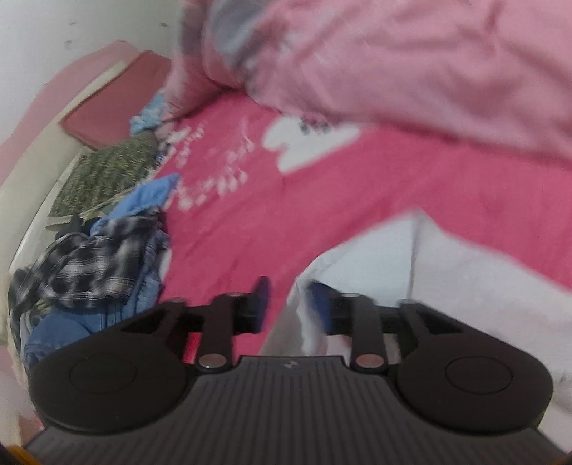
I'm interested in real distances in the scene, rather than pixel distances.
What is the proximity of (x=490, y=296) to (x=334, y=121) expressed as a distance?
0.249 metres

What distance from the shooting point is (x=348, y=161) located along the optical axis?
0.240 m

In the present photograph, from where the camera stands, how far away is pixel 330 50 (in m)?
0.263

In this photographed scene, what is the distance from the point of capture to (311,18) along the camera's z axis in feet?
0.939

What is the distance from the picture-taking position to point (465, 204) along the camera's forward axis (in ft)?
0.497

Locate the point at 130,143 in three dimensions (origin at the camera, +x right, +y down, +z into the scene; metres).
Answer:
(-0.487, -0.223, 0.674)

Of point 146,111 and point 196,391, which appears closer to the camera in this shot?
point 196,391

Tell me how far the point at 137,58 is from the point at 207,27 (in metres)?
0.867

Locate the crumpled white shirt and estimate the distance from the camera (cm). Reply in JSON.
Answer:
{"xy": [464, 286], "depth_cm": 12.1}

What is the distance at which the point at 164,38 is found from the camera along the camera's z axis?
1.250 meters

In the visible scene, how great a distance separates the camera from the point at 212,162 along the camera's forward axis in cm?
41.9

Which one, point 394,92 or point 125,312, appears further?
point 125,312

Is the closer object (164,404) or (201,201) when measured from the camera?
(164,404)

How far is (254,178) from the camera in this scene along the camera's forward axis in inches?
12.47

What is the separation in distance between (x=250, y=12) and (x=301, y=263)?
0.425m

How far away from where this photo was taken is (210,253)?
278mm

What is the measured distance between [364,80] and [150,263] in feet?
1.086

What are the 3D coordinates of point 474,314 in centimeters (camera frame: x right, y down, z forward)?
(9.7, 5.1, 10.9)
